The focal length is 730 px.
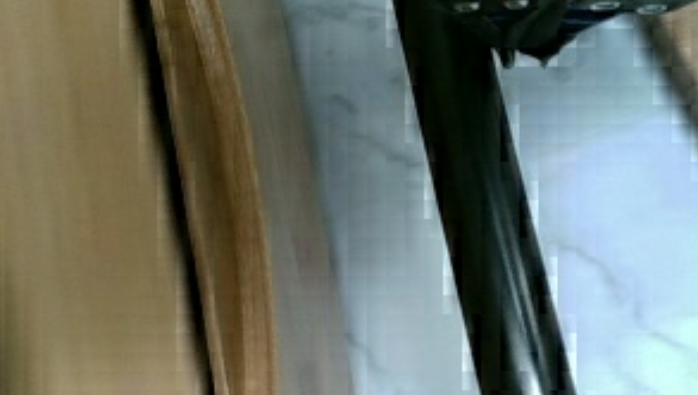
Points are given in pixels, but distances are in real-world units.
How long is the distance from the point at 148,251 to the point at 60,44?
0.045 metres

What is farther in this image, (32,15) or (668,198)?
(668,198)

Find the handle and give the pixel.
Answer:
(491,272)

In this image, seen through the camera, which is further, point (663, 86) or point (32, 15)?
point (663, 86)

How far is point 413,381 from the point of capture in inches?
9.76

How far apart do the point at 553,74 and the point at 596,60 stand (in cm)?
1.5

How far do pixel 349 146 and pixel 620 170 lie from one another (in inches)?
3.68

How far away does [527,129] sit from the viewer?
0.255 metres

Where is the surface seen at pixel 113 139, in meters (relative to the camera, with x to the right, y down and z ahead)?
(-0.045, -0.011, 0.142)

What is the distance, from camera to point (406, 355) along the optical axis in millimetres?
249

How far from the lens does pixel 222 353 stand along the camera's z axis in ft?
0.452

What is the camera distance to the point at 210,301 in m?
0.139

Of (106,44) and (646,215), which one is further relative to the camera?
(646,215)

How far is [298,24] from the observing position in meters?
0.267

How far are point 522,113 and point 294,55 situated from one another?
84mm

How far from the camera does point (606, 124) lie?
25.1cm

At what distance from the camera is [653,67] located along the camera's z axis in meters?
0.250

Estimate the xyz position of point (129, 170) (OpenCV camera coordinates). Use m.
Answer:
(-0.042, -0.005, 0.141)
